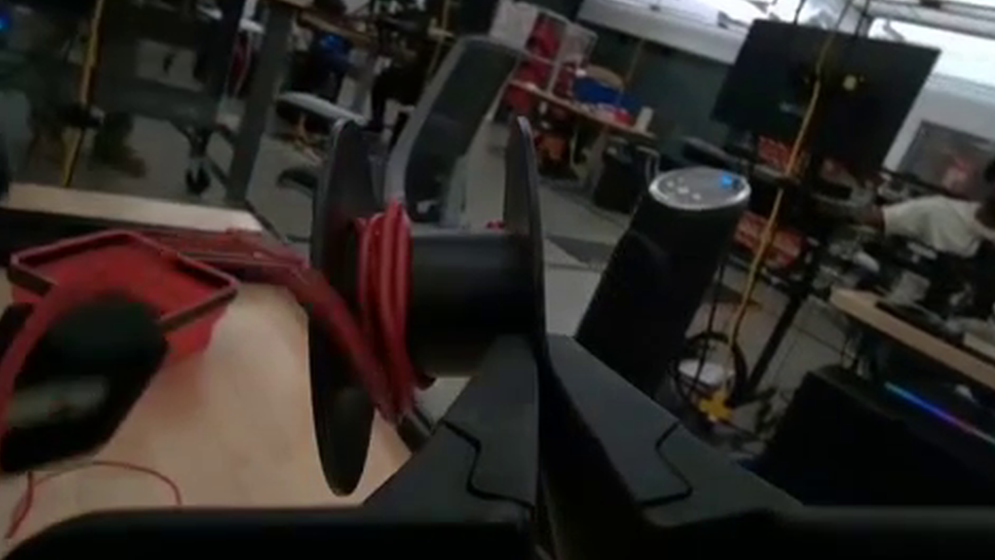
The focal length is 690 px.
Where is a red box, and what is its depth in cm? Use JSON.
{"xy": [115, 256], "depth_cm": 52.7}
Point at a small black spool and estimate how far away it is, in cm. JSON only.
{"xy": [476, 292], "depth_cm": 11.5}
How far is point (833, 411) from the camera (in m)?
1.752
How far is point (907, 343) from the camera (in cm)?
192.5
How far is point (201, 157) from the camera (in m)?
3.084
